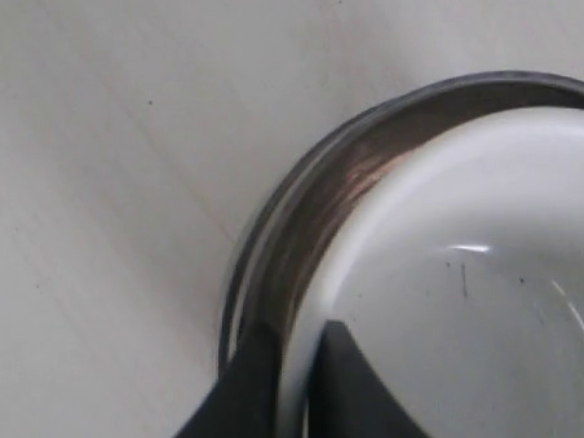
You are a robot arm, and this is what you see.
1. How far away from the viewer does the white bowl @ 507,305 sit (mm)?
Maybe 164 mm.
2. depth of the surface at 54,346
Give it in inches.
Approximately 7.8 in.
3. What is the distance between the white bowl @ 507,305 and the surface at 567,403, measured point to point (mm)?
Looks like 29 mm.
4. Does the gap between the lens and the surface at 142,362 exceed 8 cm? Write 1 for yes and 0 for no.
1
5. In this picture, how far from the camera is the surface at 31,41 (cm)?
Roughly 20.4 cm.
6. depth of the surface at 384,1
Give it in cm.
23.5 cm from the camera.
